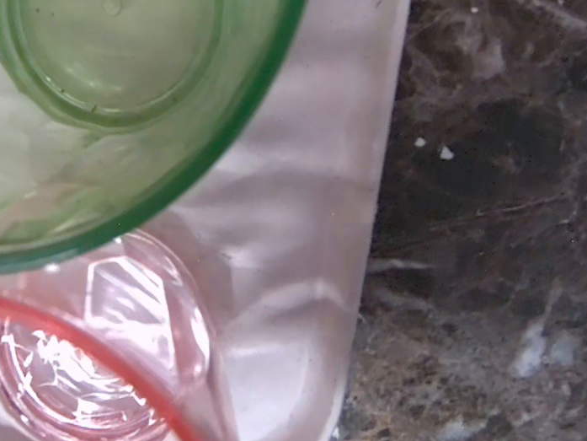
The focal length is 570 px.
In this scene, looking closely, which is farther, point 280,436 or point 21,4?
point 280,436

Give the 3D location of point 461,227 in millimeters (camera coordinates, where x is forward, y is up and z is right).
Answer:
(170, -1, 47)

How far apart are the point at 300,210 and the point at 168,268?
0.132ft

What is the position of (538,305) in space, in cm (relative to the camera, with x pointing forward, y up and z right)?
(17.7, -2.2, 7.0)

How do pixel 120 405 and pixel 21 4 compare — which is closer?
pixel 21 4

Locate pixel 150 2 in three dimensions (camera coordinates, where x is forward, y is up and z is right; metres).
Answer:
(0.144, 0.054, -0.038)

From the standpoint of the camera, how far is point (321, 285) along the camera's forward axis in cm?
15.9

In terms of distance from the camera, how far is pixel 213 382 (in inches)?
6.49

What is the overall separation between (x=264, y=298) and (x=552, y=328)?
8.5 cm

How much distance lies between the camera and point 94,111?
147 millimetres

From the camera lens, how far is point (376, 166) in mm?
153

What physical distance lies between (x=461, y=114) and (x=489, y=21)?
0.024 m

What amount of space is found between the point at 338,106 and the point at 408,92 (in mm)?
22

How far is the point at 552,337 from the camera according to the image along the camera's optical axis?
0.179 metres

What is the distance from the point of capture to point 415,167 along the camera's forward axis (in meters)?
0.165

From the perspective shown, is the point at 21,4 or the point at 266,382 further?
the point at 266,382

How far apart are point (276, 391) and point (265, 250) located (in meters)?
0.039

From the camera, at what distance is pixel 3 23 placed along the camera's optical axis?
0.139 m

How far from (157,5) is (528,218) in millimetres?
118

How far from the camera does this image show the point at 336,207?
0.157m

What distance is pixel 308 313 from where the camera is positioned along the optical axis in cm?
16.1
